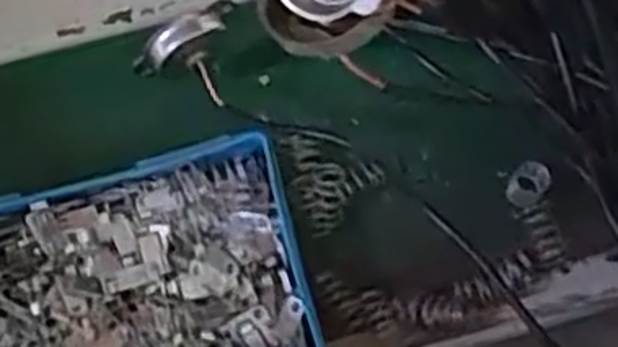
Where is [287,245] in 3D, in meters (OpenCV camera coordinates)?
(-0.006, 0.021, 0.279)

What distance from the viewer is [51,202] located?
28.9 cm

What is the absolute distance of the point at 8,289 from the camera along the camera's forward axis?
288mm

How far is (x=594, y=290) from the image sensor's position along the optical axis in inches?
11.72

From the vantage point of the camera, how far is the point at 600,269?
29.8cm

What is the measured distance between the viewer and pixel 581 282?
299 millimetres

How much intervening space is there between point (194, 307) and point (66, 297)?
0.038 meters

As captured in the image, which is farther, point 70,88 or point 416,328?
point 70,88

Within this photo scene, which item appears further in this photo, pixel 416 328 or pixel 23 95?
pixel 23 95

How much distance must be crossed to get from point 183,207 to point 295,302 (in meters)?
0.046

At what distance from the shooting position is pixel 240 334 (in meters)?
0.284

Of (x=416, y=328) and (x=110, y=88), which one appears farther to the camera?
(x=110, y=88)

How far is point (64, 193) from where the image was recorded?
0.288 metres

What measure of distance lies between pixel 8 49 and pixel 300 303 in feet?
0.424

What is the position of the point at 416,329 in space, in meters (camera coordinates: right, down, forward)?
(0.032, 0.046, 0.286)

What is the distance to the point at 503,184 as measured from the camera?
0.308 m

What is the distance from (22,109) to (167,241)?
70 millimetres

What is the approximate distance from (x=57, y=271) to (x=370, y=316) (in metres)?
0.094

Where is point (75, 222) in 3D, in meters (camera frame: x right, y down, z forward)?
(-0.070, 0.015, 0.291)

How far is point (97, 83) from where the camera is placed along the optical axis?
32.2cm

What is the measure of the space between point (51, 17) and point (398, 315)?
14.9 centimetres
